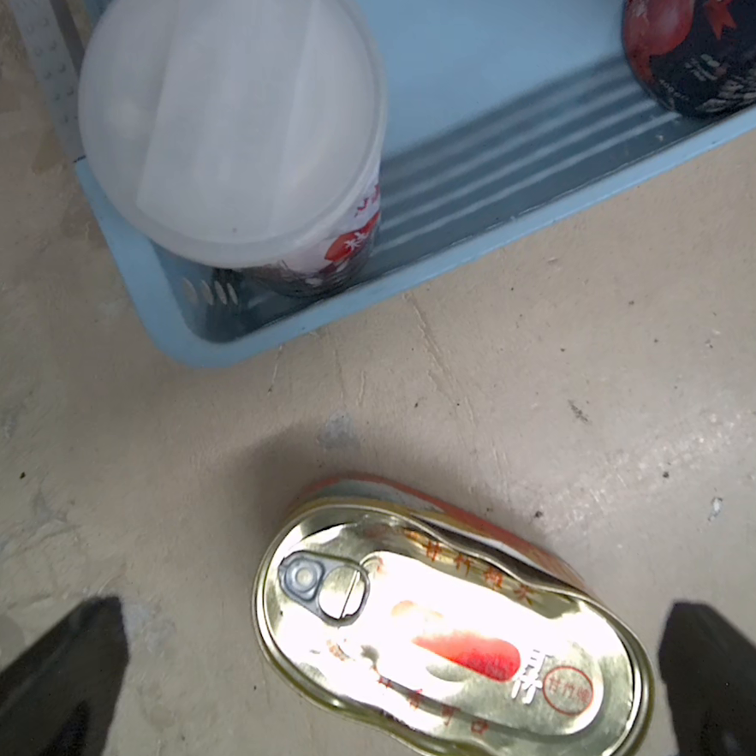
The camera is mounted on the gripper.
Lengthwise, the steel pull-tab can seen at (429, 625) comes in at around 14.6 centimeters.
